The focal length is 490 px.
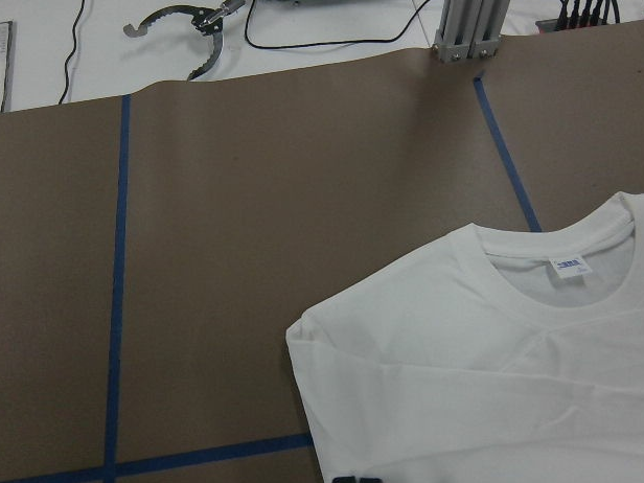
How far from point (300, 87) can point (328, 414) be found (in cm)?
36.0

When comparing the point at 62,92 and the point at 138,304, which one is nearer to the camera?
the point at 138,304

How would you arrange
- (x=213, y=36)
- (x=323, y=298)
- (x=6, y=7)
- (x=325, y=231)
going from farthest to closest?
(x=6, y=7) > (x=213, y=36) > (x=325, y=231) > (x=323, y=298)

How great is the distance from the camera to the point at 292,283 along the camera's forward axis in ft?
1.47

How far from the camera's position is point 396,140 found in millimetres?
517

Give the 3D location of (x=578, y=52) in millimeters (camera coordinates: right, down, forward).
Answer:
(297, -219, 562)

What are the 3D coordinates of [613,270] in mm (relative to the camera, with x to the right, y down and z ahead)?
(263, 26, 437)

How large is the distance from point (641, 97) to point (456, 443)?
1.396 feet

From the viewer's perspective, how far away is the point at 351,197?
1.602 feet

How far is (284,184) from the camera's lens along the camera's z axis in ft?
1.64

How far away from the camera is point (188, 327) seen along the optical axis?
0.43 meters

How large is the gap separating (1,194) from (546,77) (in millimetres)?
606

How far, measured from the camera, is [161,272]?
0.46 meters

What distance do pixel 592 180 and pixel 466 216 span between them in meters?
0.13

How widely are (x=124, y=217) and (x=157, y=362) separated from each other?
0.16 metres

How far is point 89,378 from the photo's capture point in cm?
41.7

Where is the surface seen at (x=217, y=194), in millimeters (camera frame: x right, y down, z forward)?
(-106, -48, 498)

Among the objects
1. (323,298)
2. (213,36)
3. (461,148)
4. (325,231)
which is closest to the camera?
(323,298)

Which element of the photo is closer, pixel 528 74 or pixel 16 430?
pixel 16 430

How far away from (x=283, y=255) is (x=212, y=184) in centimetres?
11.3

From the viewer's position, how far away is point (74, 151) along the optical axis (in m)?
0.53

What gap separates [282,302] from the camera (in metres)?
0.44

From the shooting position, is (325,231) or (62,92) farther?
(62,92)
